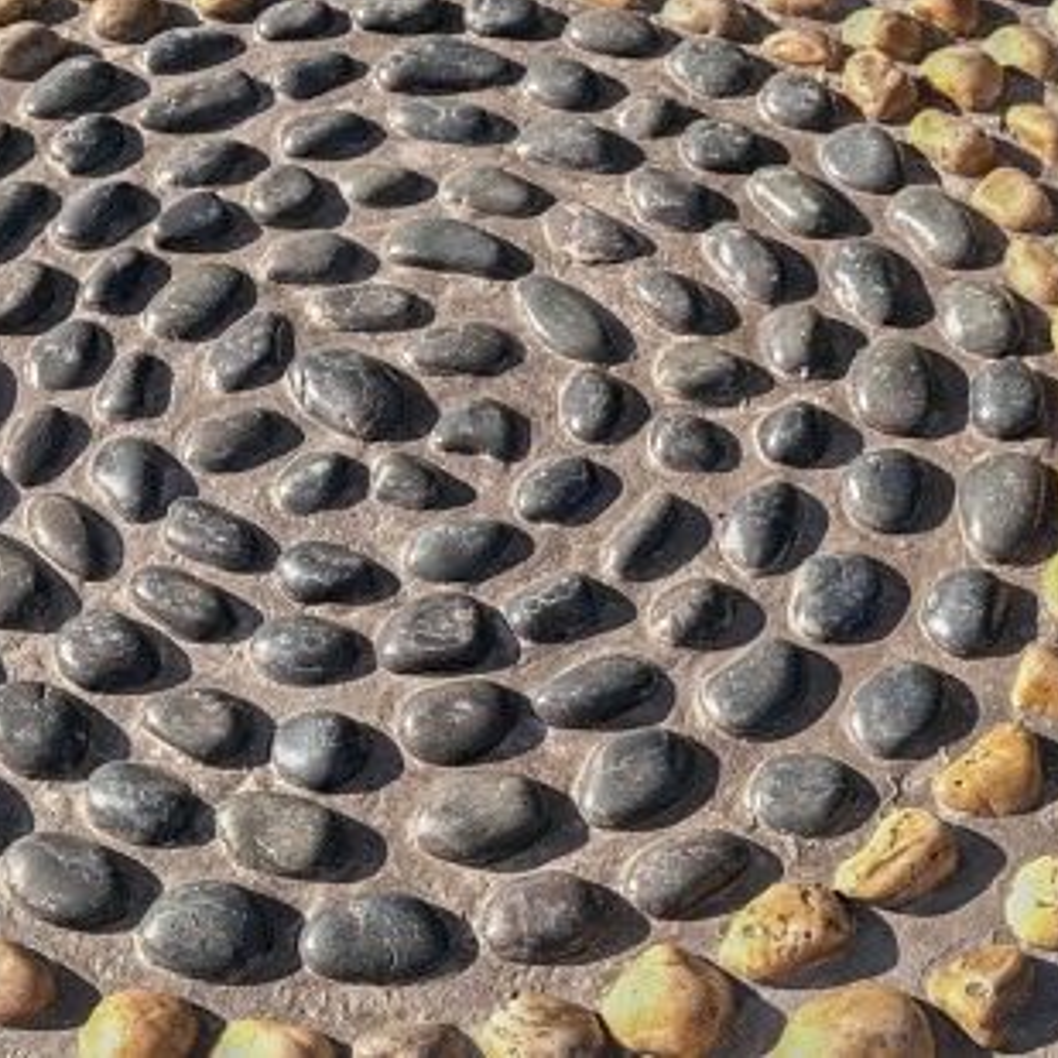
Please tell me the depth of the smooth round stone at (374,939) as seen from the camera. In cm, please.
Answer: 114.8 centimetres
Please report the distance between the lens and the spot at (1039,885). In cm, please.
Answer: 114.8 centimetres
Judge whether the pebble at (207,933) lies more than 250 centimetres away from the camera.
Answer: no
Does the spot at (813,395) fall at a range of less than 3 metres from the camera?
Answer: yes
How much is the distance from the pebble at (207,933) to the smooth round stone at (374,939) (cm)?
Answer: 5.9 centimetres
